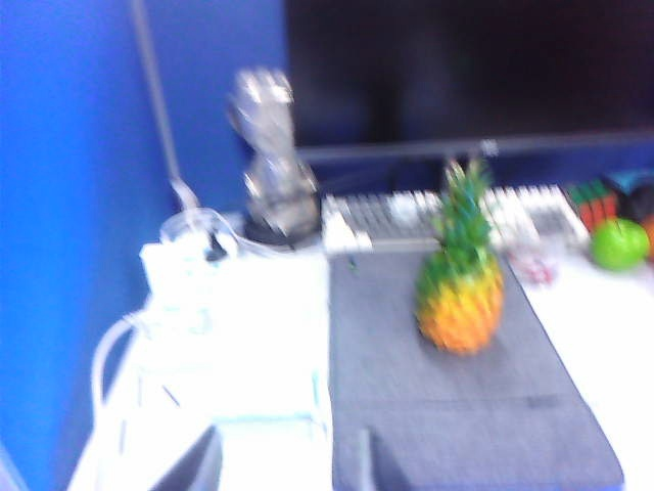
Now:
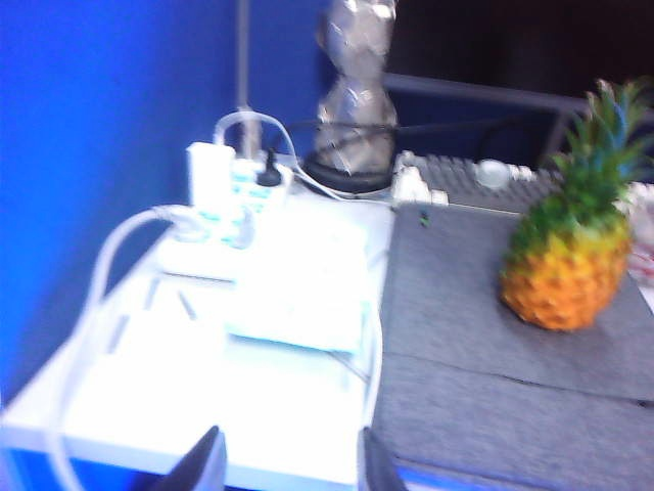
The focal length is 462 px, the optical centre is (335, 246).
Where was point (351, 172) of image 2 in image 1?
[285, 231]
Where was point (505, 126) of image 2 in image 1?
[407, 161]
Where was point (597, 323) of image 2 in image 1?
[493, 334]
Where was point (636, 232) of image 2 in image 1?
[520, 240]
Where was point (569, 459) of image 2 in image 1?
[474, 460]
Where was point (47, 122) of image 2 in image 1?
[34, 302]
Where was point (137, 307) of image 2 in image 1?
[131, 408]
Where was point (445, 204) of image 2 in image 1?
[368, 246]
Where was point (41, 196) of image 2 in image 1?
[42, 359]
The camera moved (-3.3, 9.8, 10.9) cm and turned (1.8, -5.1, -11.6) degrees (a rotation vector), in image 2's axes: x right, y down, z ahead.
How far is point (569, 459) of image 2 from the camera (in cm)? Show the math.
Match in image 1: (474, 460)
Lens distortion: small
Corrected for the turn = (474, 460) rotated by (-1.8, 5.1, 11.6) degrees = (472, 513)
Disparity in x = 472 − 569 = -97 px
Pixels from centre = 472 − 335 = 137 px
Depth = (focal length × move right − pixels from centre × move ahead) ÷ disparity = (462 × (-3.3) − 137 × 10.9) ÷ (-97) = (-1524.6 − 1493.3) ÷ (-97) = -3017.9 ÷ (-97) = 31.1 cm
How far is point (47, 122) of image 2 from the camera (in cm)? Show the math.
Match in image 1: (34, 302)
Lens distortion: small
Corrected for the turn = (34, 302) rotated by (-1.8, 5.1, 11.6) degrees = (83, 259)
Disparity in y = 259 − 122 = 137 px
Pixels from centre = 259 − 246 = 13 px
Depth = (focal length × move down − pixels from centre × move ahead) ÷ disparity = (462 × 9.8 − 13 × 10.9) ÷ 137 = (4527.6 − 141.7) ÷ 137 = 4385.9 ÷ 137 = 32.0 cm
